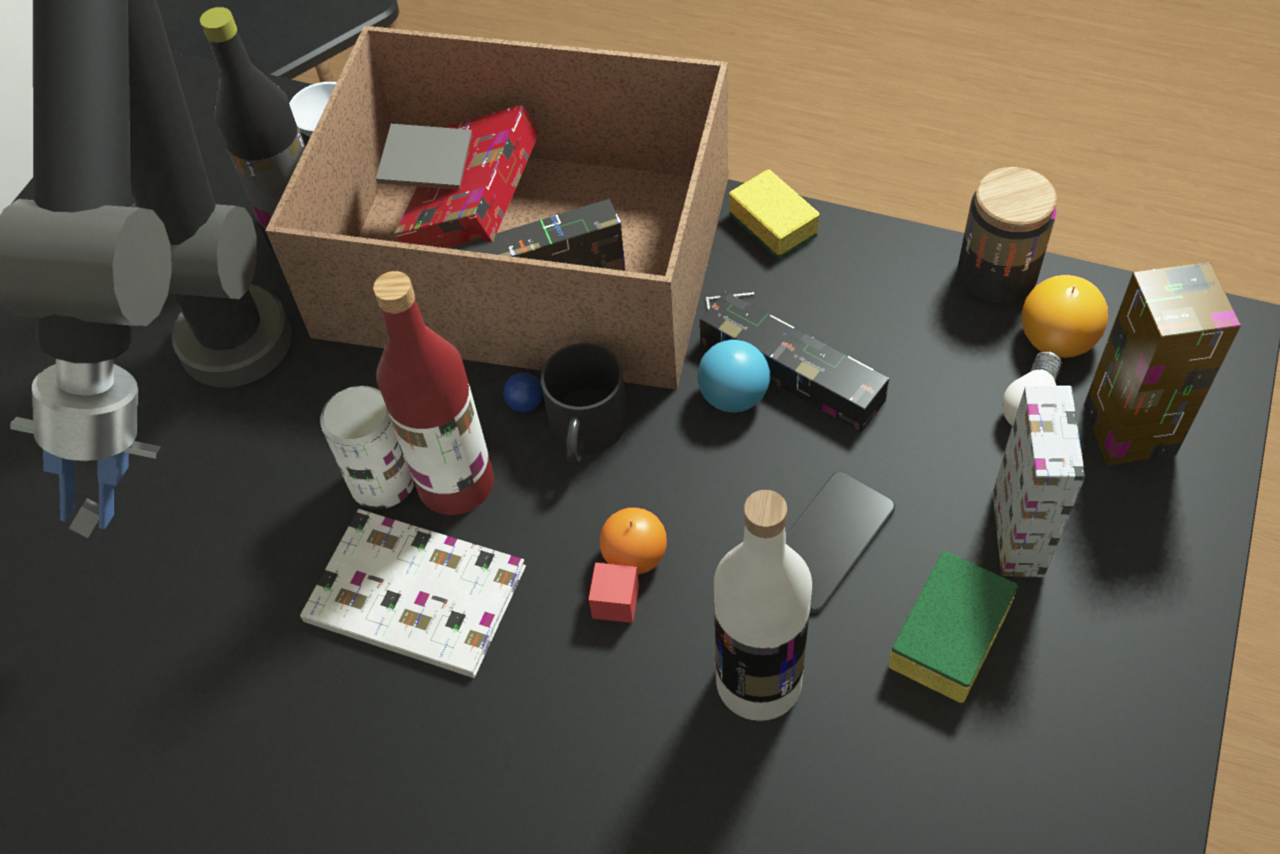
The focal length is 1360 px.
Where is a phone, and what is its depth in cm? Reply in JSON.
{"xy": [837, 532], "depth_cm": 127.8}
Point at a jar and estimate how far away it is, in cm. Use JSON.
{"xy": [1006, 234], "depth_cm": 134.1}
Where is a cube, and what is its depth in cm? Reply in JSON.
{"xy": [614, 592], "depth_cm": 122.3}
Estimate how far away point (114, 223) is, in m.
1.006
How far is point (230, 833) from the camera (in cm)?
115.8
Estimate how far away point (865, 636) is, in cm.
122.6
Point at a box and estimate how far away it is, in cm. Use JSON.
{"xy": [799, 361], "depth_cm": 135.1}
